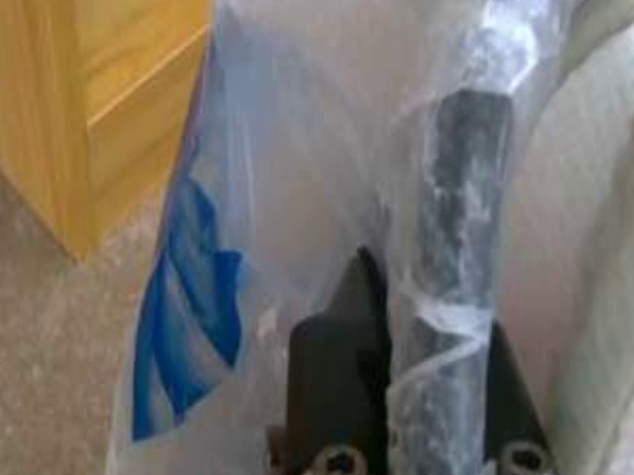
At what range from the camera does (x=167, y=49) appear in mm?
435

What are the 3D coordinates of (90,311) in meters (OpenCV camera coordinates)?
(-0.148, 0.036, 0.447)

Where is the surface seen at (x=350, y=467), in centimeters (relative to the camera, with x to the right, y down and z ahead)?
(0.5, 2.6, 10.1)

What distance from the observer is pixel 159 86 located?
1.423ft

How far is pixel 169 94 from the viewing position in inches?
17.56

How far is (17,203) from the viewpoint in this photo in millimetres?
471

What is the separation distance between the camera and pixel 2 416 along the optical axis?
0.405 m

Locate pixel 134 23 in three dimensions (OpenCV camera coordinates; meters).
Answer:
(-0.114, -0.100, 0.439)

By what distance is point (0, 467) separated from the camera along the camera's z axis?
392mm

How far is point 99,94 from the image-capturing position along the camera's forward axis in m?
0.407

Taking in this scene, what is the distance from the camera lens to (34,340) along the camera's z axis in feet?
1.412

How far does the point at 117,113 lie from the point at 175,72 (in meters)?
0.047

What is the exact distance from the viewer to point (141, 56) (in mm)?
428
